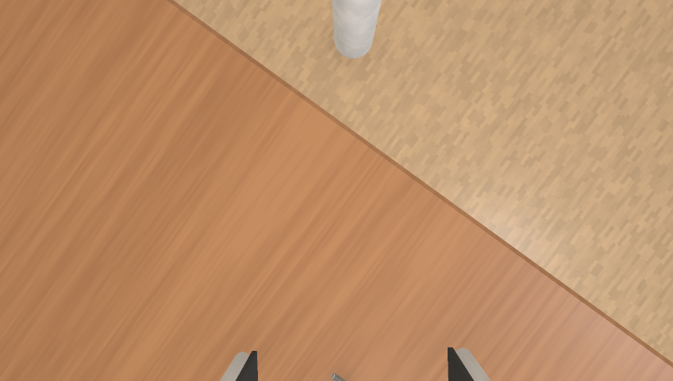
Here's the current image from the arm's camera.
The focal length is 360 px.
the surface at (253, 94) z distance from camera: 6.0 inches.
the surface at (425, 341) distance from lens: 6.0 inches.
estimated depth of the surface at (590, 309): 6.0 inches.
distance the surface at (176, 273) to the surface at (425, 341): 4.3 inches.
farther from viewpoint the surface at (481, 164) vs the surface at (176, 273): The surface at (481, 164).
